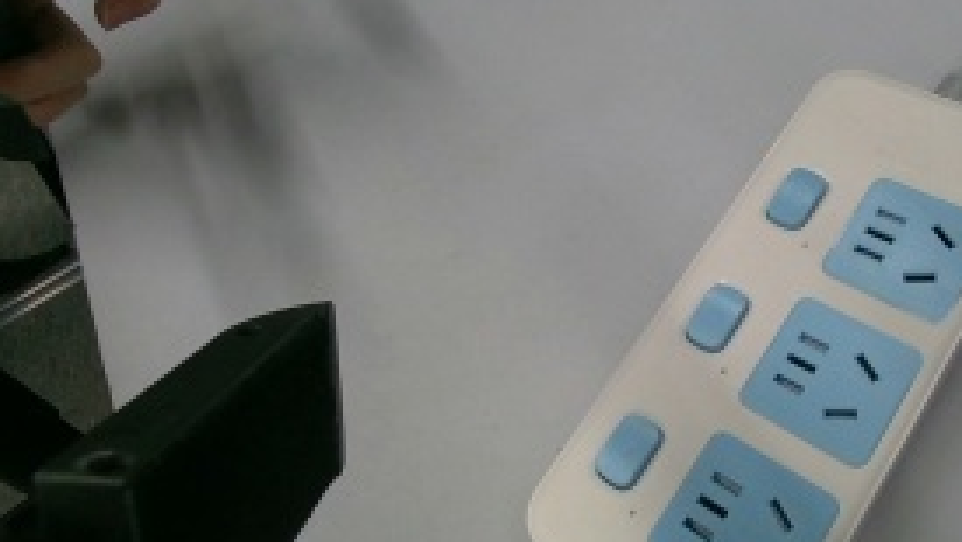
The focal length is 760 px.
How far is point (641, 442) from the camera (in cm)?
18.9
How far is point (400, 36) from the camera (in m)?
0.329
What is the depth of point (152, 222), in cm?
31.4
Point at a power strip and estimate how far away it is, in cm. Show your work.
Position in the image: (718, 473)
Opposite edges: (668, 302), (905, 437)
Size in the image = sqrt((905 - 668)**2 + (437 - 302)**2) = 273 px
Real size ~ 6.8 cm
Distance from the camera = focal length * real size / size in the image = 760 * 6.8 / 273 = 18.9 cm
